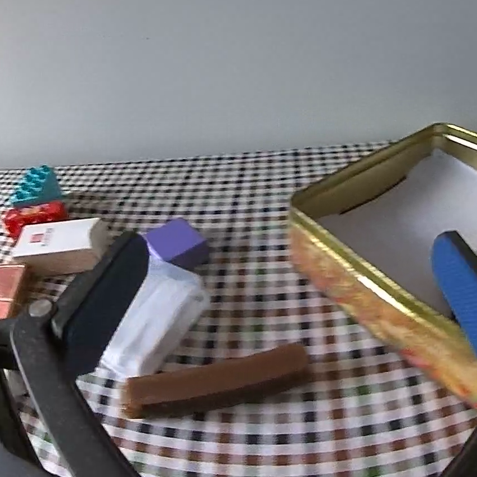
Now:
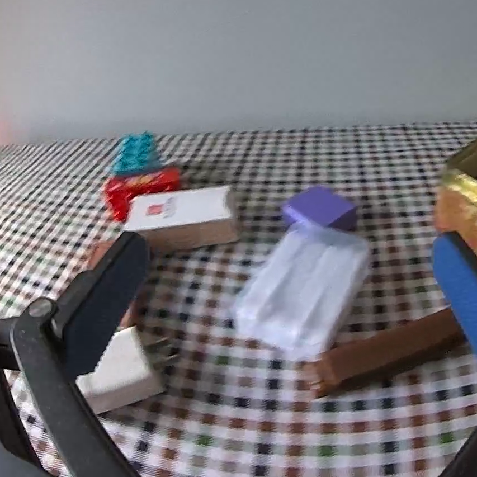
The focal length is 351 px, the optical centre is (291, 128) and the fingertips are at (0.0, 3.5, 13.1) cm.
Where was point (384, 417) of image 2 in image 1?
[191, 448]
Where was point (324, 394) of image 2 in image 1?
[137, 416]
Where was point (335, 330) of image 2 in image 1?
[157, 359]
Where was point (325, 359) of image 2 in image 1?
[128, 384]
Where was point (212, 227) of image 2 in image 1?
[76, 256]
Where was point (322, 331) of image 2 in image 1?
[138, 358]
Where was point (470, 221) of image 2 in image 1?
[315, 260]
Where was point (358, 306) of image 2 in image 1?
[190, 338]
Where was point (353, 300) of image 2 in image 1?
[181, 332]
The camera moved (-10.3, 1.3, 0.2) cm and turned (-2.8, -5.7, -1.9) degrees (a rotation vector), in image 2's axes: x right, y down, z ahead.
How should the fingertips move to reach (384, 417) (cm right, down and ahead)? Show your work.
In image 1: (191, 448)
Lens distortion: too large to triangulate
Estimated depth: about 14.5 cm
Right of the camera: about 5.3 cm
Down from the camera: about 16.6 cm
Offset = (right, down, depth) - fingertips = (5.3, 16.6, 14.5) - (0.0, 3.5, 13.1) = (5.3, 13.1, 1.4) cm
Between the fingers? no
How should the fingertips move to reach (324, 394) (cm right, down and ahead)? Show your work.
In image 1: (137, 416)
Lens distortion: too large to triangulate
Estimated depth: about 15.9 cm
Right of the camera: about 1.9 cm
Down from the camera: about 15.3 cm
Offset = (right, down, depth) - fingertips = (1.9, 15.3, 15.9) - (0.0, 3.5, 13.1) = (1.9, 11.8, 2.8) cm
Between the fingers? no
